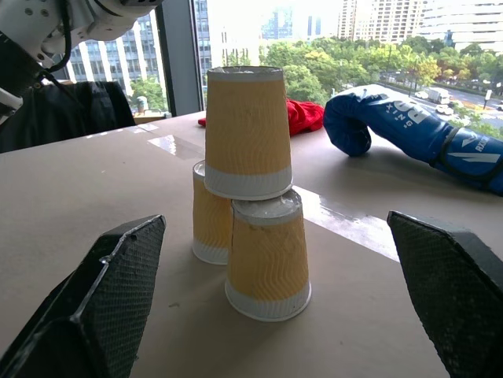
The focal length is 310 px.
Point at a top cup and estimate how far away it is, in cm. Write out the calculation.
Position in the image: (248, 164)
Opposite edges: (206, 133), (288, 133)
Span in the image = 288 - 206 = 82 px
True span ~ 5.3 cm
Distance from the camera = focal length * true span / span in the image = 310 * 5.3 / 82 = 20.0 cm
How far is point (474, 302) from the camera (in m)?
0.064
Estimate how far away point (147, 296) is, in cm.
8.4
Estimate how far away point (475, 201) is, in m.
0.349
